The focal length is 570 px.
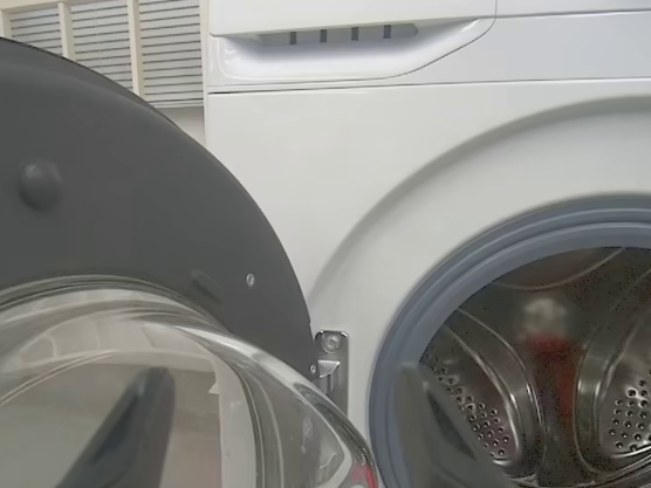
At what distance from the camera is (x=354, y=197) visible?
424mm

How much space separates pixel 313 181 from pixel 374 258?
0.241ft

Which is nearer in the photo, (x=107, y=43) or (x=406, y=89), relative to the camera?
(x=406, y=89)

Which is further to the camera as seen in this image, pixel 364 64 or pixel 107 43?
pixel 107 43

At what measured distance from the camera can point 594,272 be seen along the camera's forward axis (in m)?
0.724

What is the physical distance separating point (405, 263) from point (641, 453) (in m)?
0.536

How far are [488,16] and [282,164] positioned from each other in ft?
0.540

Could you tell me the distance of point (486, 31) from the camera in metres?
0.390

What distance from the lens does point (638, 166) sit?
392mm

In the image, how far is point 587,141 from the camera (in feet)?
1.301

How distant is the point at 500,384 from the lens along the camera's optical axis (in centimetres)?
79.1

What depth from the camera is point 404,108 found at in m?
0.408

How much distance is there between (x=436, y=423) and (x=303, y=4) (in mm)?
386

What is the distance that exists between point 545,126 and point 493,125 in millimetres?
35

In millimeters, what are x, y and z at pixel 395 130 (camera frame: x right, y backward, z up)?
(48, -411, 76)

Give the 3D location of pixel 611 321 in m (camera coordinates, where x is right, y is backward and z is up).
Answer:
(0.361, -0.732, -0.099)

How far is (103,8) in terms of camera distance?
133.6 centimetres

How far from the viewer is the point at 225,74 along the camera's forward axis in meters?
0.436

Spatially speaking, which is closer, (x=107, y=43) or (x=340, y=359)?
(x=340, y=359)

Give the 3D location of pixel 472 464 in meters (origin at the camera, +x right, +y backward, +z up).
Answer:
(0.019, -0.072, -0.029)

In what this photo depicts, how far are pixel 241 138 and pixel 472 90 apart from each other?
166mm
